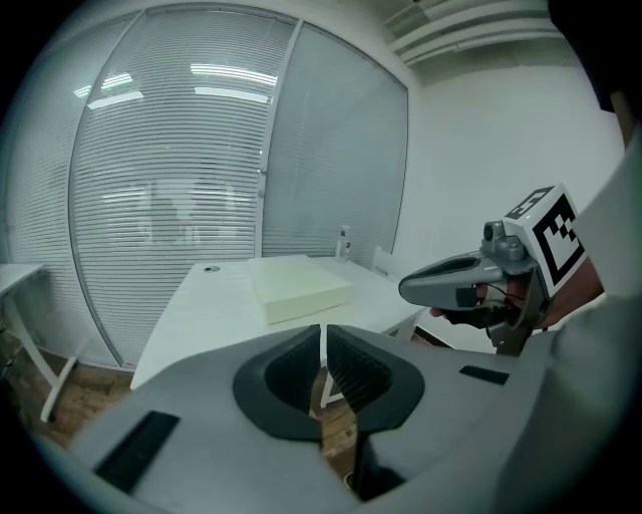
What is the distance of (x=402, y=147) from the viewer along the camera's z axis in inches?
41.96

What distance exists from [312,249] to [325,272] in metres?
0.41

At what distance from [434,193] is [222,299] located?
1481 mm

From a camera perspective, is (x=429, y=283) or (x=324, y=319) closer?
(x=429, y=283)

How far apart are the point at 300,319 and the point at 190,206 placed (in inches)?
25.97

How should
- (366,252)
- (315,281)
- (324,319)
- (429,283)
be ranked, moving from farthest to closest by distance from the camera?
(366,252)
(315,281)
(324,319)
(429,283)

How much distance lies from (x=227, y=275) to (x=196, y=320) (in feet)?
0.88

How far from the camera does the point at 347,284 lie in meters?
0.42

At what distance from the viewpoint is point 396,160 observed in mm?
1062

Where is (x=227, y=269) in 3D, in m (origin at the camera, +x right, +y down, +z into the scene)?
(-0.398, 0.059, 0.577)

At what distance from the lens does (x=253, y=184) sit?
632mm

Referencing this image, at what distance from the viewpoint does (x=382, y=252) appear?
86.8cm

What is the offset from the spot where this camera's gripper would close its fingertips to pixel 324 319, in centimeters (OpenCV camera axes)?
(-0.1, 10.9, 25.5)

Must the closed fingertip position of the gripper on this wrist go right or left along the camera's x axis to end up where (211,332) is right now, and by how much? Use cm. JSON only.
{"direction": "left", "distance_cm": 24.1}

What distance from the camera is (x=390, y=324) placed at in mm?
367

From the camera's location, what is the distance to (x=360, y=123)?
80.7 centimetres

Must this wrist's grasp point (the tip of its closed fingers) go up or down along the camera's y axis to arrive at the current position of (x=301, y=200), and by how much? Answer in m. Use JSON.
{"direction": "up", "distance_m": 0.349}

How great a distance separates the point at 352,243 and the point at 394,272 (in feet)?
1.17

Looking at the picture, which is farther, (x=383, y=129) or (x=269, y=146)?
(x=383, y=129)

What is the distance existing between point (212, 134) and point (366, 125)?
942 mm

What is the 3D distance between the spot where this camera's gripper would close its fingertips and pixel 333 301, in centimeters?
29.7

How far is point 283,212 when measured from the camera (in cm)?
74.4

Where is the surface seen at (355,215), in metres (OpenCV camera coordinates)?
(0.228, -0.273, 0.991)

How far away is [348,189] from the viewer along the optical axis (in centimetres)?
90.3

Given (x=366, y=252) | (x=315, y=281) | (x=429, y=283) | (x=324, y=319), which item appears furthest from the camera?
(x=366, y=252)

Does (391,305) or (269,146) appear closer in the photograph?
(391,305)

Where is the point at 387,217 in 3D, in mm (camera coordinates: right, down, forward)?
(543, -316, 1171)
